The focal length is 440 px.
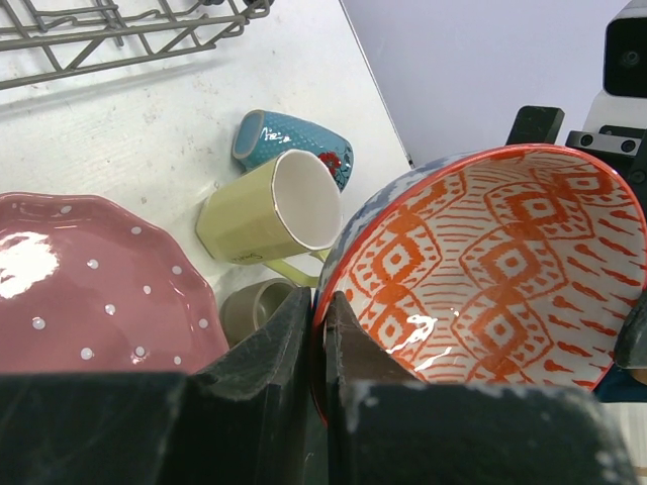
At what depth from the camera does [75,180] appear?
1.054 feet

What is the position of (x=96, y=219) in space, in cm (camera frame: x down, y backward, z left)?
(-1.4, -28.1, 14.4)

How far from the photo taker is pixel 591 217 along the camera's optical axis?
5.62 inches

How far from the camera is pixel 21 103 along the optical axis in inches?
12.00

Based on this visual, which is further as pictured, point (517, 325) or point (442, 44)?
point (442, 44)

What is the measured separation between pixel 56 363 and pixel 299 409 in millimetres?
212

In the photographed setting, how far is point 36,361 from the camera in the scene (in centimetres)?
23.6

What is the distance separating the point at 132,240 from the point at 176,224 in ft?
0.265

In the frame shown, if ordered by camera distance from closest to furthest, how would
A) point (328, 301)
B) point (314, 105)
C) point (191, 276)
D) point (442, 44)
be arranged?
point (328, 301) → point (191, 276) → point (314, 105) → point (442, 44)

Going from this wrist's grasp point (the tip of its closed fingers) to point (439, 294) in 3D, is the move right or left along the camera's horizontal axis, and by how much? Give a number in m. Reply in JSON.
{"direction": "right", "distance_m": 0.049}

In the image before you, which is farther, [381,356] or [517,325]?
[517,325]

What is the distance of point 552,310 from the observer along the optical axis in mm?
168

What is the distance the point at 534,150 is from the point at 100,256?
261 millimetres

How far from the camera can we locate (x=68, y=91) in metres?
0.331

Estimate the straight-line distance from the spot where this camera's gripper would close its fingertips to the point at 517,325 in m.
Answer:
0.086

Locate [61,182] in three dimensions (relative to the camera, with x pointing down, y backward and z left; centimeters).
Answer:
(-4.3, -31.4, 18.6)

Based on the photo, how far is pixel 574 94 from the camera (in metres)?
0.646

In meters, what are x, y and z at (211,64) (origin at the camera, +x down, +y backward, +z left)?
(-0.181, -0.448, 0.113)

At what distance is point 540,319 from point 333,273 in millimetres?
101

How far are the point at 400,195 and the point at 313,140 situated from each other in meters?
0.321

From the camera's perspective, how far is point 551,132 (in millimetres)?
221

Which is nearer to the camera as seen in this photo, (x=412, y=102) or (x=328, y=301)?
(x=328, y=301)

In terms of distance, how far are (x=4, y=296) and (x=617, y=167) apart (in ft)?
1.054

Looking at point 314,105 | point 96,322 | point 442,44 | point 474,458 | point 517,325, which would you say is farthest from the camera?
point 442,44

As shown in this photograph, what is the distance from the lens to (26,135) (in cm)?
30.3

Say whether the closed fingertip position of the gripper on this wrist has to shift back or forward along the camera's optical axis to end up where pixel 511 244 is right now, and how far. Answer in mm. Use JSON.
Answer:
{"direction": "forward", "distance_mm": 21}

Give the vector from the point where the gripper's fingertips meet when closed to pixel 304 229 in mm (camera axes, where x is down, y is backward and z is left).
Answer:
(-29, -204, 14)
